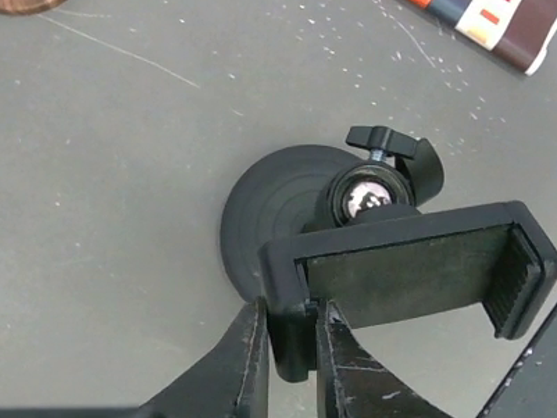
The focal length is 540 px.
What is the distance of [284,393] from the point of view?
317 mm

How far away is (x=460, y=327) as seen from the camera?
1.081ft

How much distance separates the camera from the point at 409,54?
1.178 feet

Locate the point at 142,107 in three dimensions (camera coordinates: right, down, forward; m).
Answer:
(-0.084, -0.062, 0.343)

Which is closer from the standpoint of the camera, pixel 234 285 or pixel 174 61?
pixel 234 285

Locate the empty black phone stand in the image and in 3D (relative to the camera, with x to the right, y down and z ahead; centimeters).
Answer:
(410, 265), at (3.4, 1.5, 13.9)

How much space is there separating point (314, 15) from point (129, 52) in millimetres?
120

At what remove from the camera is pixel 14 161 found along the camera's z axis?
33.3 cm

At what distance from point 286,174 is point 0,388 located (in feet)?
0.69

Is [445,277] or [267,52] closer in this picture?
[445,277]

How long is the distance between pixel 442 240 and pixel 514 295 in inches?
1.00

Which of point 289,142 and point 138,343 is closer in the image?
point 138,343

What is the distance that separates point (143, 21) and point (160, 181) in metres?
0.10

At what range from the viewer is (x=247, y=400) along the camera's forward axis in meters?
0.08

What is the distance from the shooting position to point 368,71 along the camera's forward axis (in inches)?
14.00

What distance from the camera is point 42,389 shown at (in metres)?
0.31

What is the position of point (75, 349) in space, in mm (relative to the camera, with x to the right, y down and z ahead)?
(-119, 82, 315)

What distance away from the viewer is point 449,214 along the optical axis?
138mm
